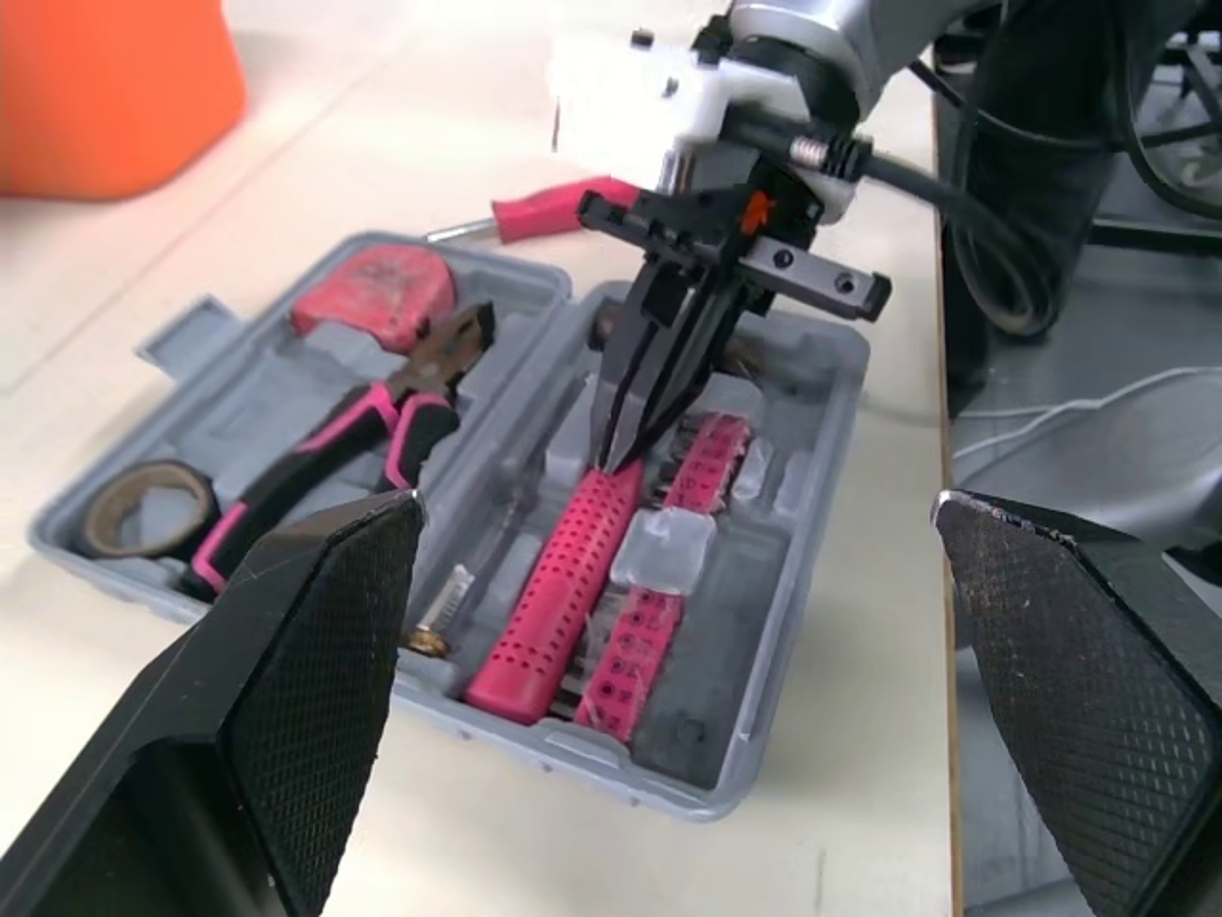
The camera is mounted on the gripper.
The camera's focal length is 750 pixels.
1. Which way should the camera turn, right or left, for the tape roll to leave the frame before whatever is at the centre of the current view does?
right
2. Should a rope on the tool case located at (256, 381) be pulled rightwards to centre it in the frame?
yes
